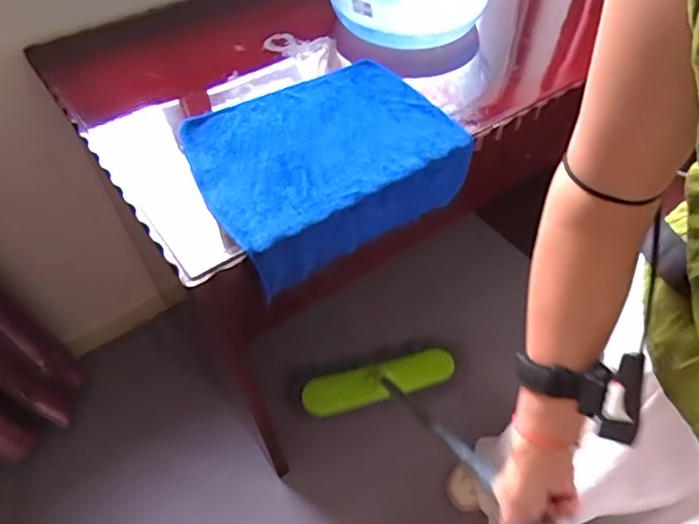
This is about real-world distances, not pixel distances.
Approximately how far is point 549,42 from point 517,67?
11.6cm

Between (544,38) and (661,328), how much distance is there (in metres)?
1.553

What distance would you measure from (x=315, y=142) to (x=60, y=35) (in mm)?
545

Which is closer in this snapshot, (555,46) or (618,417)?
(618,417)

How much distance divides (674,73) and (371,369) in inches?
45.33

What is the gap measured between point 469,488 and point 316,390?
1.343 ft

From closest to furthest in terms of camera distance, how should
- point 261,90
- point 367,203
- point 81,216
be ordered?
point 367,203 → point 81,216 → point 261,90

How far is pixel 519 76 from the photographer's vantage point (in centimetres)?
176.7

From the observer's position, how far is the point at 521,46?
1775mm

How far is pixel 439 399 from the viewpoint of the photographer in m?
1.543

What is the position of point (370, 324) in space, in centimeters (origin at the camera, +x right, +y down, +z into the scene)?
(6.1, 17.1, 148.3)

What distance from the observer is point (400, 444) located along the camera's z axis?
1494 mm

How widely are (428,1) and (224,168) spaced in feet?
1.439

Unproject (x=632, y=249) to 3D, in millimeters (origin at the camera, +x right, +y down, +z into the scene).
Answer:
(206, -9, 394)

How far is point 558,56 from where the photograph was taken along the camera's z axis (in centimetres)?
174.8

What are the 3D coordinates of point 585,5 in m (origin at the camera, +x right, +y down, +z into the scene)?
(0.717, -0.770, 1.681)

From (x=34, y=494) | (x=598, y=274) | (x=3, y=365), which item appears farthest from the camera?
(x=34, y=494)

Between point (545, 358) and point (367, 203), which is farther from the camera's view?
point (367, 203)

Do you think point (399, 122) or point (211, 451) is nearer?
point (399, 122)

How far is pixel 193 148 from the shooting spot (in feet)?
2.567

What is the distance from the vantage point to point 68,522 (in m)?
1.238

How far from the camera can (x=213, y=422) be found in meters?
1.362

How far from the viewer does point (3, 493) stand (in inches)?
47.90
